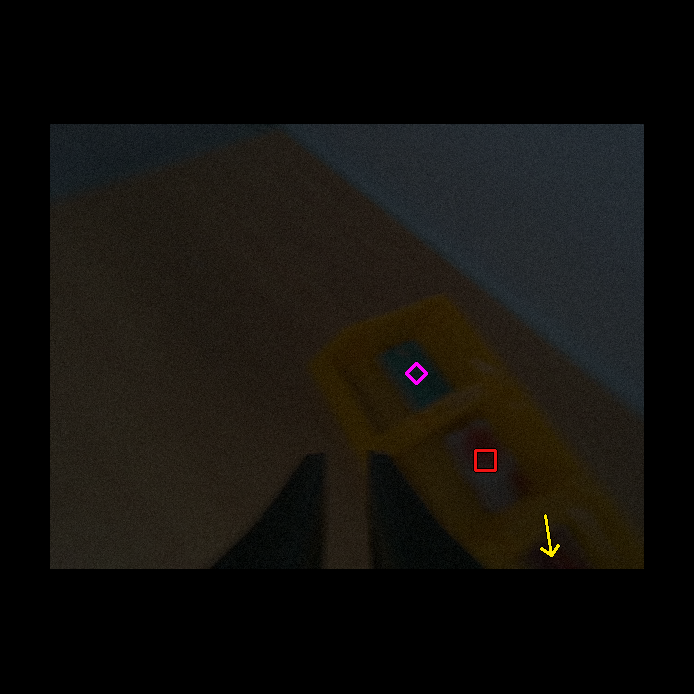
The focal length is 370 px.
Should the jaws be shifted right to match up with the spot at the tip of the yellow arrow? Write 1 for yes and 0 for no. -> 1
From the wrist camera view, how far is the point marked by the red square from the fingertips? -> ~34.9 cm
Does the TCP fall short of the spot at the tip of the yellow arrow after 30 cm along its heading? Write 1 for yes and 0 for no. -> 0
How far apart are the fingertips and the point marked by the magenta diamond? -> ~35.6 cm
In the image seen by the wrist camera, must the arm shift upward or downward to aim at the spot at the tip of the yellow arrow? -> Down
